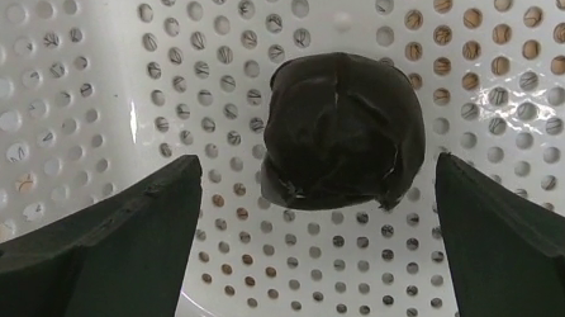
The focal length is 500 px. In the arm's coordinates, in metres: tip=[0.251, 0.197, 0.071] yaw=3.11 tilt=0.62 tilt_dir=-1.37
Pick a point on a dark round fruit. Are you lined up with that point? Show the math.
Dark round fruit: pixel (341, 129)
Going straight down, the gripper lands at: (318, 164)
Error right in the image ~ 0.007 m
Error up in the image ~ 0.011 m
Image right, in the arm's axes = (cos(yaw), sin(yaw)) = (cos(3.11), sin(3.11)) = (-1.000, 0.032)
Image up, in the arm's axes = (-sin(yaw), cos(yaw)) = (-0.032, -1.000)
Move = error right * image right + error up * image up = 0.007 * (-1.000, 0.032) + 0.011 * (-0.032, -1.000) = (-0.007, -0.011) m
Goal = tip + move = (0.251, 0.197) + (-0.007, -0.011) = (0.244, 0.186) m
Distance to move = sqrt((-0.007)**2 + (-0.011)**2) = 0.013 m
Lined up (within 0.02 m)? 0.013 < 0.02, so yes
